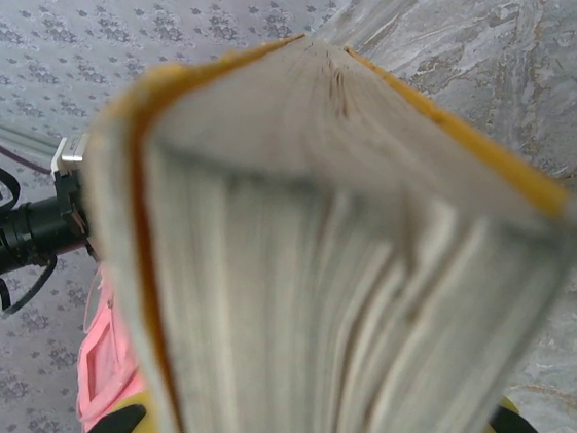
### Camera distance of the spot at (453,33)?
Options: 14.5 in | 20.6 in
14.5 in

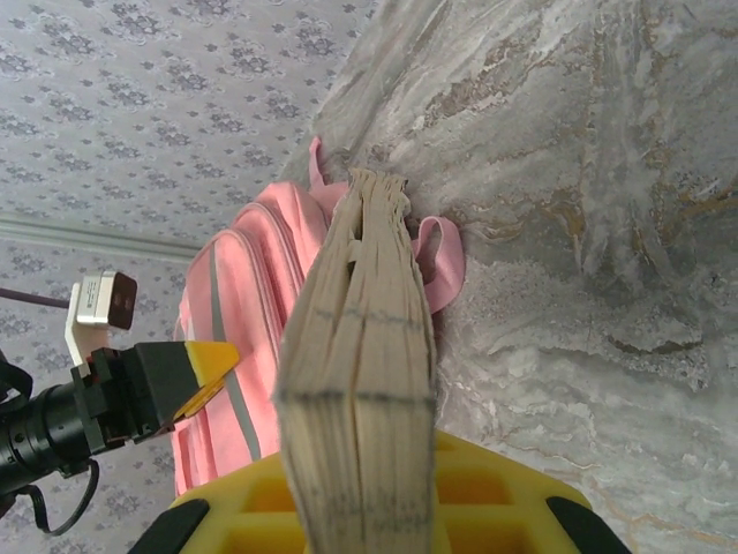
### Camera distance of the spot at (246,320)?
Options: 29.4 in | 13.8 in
13.8 in

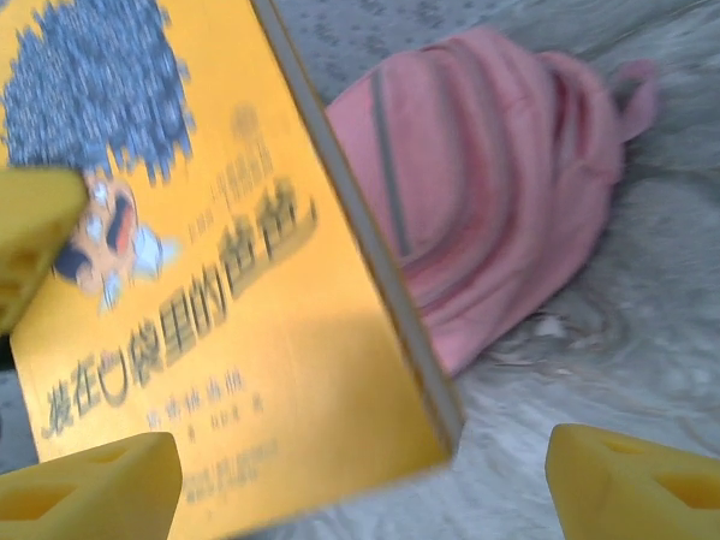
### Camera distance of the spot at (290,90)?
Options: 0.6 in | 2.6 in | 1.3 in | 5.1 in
5.1 in

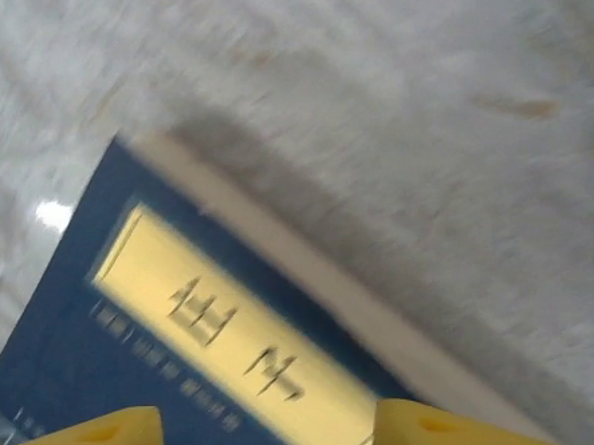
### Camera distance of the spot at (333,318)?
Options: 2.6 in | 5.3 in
5.3 in

